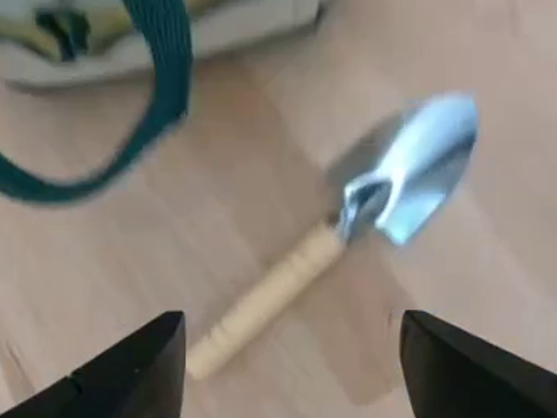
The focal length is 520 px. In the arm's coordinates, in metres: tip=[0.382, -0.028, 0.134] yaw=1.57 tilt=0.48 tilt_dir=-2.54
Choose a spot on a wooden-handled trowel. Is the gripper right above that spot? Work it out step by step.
Wooden-handled trowel: at (367, 209)
Going straight down, the gripper lands at: (348, 291)
Error right in the picture ~ 0.010 m
Error up in the picture ~ 0.037 m
Picture right, in the arm's axes = (cos(yaw), sin(yaw)) = (cos(1.57), sin(1.57)) = (0.001, 1.000)
Picture up, in the arm's axes = (-sin(yaw), cos(yaw)) = (-1.000, 0.001)
Move = error right * picture right + error up * picture up = 0.010 * (0.001, 1.000) + 0.037 * (-1.000, 0.001) = (-0.037, 0.010) m
New position = tip + move = (0.382, -0.028) + (-0.037, 0.010) = (0.345, -0.018) m
Length of the move = sqrt((-0.037)**2 + 0.010**2) = 0.038 m
Lined up (within 0.02 m)? 0.038 >= 0.02, so no
